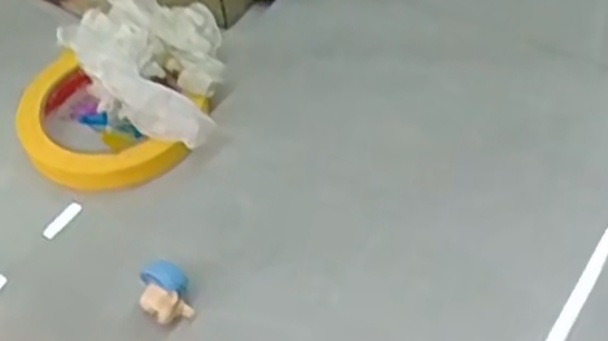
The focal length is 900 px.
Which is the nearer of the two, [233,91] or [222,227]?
[222,227]

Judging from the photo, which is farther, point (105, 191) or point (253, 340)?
point (105, 191)

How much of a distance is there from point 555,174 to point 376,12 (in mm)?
162

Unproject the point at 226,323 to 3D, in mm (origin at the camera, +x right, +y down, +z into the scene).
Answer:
(-37, 72, 431)

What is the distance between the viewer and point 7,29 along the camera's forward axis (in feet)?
1.926

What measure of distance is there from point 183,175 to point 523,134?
18.6 centimetres

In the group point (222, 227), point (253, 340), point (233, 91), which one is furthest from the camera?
point (233, 91)

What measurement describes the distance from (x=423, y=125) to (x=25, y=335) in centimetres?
23.7

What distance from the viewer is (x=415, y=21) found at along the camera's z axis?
21.95 inches

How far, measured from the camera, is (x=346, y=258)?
1.481 ft

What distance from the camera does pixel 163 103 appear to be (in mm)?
479

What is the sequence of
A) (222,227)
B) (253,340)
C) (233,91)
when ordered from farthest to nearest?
(233,91) → (222,227) → (253,340)

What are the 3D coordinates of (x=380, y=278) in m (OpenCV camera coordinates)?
(0.037, 0.052, 0.439)

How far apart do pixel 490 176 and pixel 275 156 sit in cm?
11.7

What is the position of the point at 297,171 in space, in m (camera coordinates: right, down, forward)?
(-0.003, 0.001, 0.487)

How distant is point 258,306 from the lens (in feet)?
1.427

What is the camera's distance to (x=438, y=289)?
0.437m

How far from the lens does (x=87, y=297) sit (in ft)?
1.464

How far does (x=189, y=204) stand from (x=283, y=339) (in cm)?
9.5

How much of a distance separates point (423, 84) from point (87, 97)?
7.68 inches

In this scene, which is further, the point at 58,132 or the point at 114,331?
the point at 58,132

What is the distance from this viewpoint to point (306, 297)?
0.436 meters

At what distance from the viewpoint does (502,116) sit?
0.497 m
